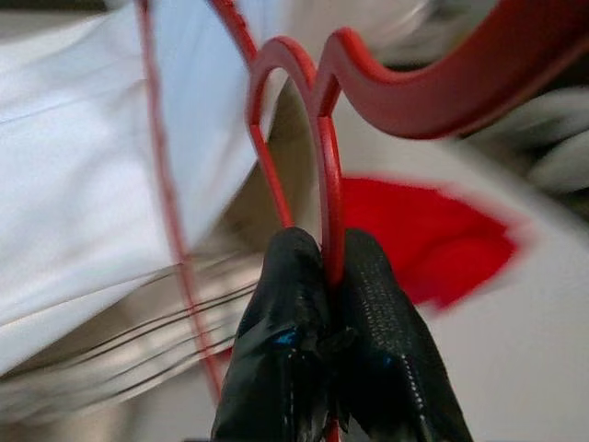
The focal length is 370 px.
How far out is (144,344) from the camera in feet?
0.70

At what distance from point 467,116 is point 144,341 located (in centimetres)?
21.3

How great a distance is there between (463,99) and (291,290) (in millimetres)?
40

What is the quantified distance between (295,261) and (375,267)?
0.02 meters

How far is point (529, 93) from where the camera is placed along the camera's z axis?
0.169ft

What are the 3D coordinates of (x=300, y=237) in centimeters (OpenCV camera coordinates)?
(0.1, 0.4, 8.1)

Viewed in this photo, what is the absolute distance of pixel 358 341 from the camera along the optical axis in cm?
6.1

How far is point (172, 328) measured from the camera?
8.78 inches

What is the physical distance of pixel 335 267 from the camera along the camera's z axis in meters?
0.07

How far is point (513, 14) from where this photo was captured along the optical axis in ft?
0.16

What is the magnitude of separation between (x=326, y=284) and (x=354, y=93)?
0.04 metres

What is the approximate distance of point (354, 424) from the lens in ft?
0.21

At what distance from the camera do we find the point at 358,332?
62mm

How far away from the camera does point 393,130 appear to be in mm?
63

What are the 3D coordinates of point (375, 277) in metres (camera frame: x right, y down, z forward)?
(0.015, 0.011, 0.070)

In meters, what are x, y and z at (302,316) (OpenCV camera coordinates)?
(0.001, 0.016, 0.061)
